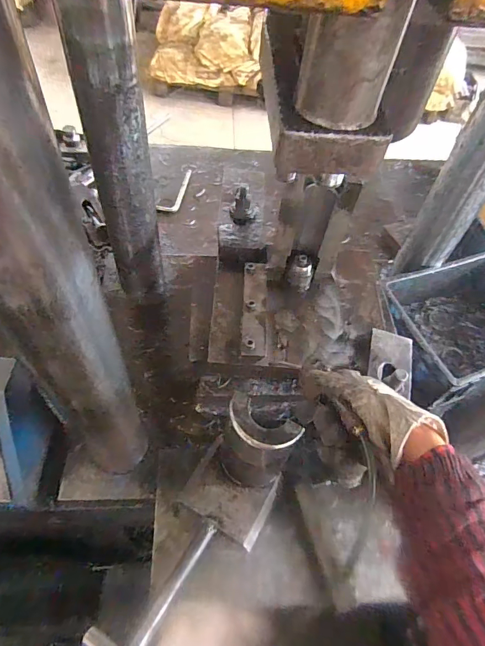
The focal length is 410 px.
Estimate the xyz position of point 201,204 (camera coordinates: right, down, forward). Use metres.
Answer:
(-0.136, -0.390, 1.349)

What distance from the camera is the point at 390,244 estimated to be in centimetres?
135.5

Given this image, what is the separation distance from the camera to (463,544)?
1.139 ft

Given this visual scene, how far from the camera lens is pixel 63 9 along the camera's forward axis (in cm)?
54.2

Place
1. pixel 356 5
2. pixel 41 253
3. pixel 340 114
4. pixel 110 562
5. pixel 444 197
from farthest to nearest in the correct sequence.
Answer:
pixel 110 562
pixel 444 197
pixel 41 253
pixel 340 114
pixel 356 5

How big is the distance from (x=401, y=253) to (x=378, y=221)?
1.644ft

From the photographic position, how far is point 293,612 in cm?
65.2

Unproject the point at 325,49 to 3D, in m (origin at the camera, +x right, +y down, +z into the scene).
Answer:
(0.043, -0.142, 0.213)

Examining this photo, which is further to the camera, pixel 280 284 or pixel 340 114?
pixel 280 284

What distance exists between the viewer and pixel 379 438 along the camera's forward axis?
429mm

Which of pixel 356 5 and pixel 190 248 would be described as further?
pixel 190 248

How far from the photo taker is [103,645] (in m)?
0.568

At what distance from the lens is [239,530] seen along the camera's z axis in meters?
0.678

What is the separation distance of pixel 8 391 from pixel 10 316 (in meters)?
0.332

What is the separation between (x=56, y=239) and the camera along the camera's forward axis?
32.2cm

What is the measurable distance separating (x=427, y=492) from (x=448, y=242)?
0.693 metres

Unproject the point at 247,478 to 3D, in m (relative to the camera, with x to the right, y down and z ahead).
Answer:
(0.008, 0.276, 0.726)

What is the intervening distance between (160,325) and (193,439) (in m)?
0.338

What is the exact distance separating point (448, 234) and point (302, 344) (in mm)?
460

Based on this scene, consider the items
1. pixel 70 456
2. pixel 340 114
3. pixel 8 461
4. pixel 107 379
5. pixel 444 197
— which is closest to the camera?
pixel 340 114

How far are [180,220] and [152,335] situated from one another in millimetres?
469

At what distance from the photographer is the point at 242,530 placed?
67.9 centimetres

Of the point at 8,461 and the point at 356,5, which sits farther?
the point at 8,461
